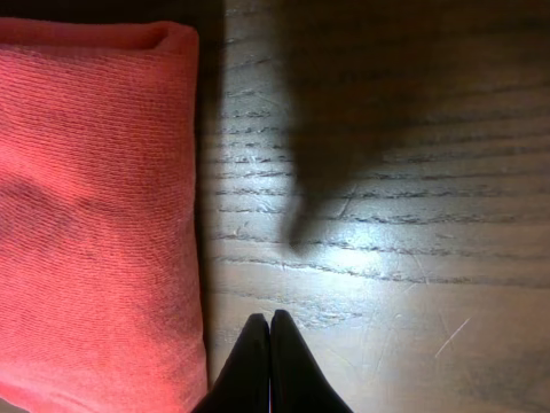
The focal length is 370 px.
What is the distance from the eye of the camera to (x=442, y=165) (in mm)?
84

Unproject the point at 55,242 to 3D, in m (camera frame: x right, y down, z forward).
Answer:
(-0.050, 0.008, 0.083)

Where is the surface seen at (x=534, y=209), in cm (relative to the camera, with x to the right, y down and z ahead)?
(5.9, 0.1, 8.6)

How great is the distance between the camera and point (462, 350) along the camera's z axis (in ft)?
0.376

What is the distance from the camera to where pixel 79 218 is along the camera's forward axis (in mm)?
80

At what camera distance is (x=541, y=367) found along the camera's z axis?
4.40 inches

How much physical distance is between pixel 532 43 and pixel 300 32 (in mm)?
43

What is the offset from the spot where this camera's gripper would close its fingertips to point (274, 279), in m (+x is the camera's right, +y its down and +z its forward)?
(0.002, -0.012, 0.019)

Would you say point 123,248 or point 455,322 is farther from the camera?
point 455,322

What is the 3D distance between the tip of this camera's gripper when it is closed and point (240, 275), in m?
0.026

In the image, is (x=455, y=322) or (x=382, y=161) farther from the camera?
(x=455, y=322)

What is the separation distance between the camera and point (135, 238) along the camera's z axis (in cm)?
8.3

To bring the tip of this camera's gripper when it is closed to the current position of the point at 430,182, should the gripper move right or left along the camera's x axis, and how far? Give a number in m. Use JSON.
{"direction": "right", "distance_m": 0.038}

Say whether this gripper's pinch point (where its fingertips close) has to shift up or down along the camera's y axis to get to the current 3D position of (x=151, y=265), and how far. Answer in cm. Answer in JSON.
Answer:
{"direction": "up", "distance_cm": 2.0}

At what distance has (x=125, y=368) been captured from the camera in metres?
0.102

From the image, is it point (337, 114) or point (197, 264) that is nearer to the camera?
point (337, 114)

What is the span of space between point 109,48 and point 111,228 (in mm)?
37

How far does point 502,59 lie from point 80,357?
122 mm

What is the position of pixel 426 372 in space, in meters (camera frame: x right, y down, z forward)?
(0.050, 0.055, 0.123)

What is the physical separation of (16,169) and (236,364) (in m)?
0.061

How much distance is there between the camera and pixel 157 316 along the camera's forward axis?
3.76 inches

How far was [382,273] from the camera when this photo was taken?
10.5 cm

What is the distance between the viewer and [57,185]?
0.077 meters

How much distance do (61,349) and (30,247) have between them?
32 mm

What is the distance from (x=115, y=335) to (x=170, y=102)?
2.45 inches
